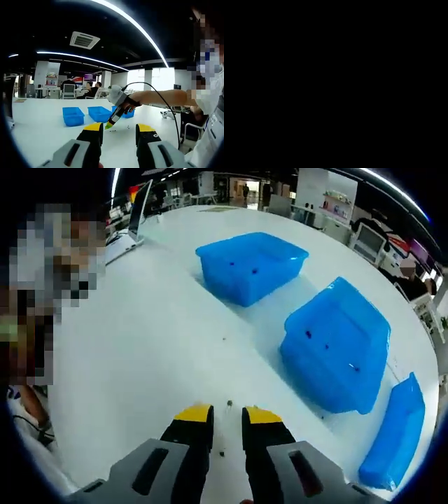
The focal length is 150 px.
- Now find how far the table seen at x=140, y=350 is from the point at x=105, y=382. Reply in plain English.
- Between the point at x=105, y=382 and the table seen at x=140, y=350, the distance is 0.070 m.
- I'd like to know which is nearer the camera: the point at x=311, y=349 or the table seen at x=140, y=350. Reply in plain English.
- Comparing how far the point at x=311, y=349 and the table seen at x=140, y=350 are from the camera, the nearer is the point at x=311, y=349.
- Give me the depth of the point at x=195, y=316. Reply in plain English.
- The distance from the camera to the point at x=195, y=316 is 0.191 m.
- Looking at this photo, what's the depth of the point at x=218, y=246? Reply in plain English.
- As far as I can tell, the point at x=218, y=246 is 0.213 m from the camera.
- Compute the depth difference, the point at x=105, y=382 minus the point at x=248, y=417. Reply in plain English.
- The depth offset of the point at x=105, y=382 relative to the point at x=248, y=417 is 0.046 m.
